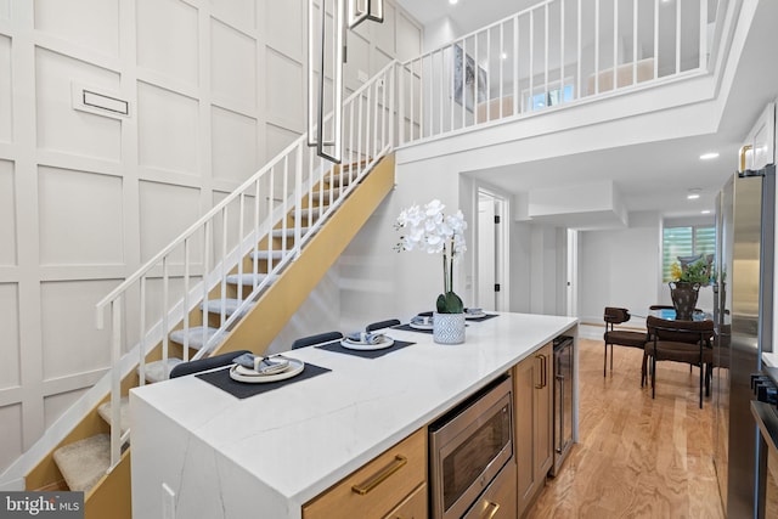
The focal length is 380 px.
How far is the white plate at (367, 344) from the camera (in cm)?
179.5
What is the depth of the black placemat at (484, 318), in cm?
269.0
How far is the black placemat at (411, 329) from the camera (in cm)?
229.9
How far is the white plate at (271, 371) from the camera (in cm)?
131.9
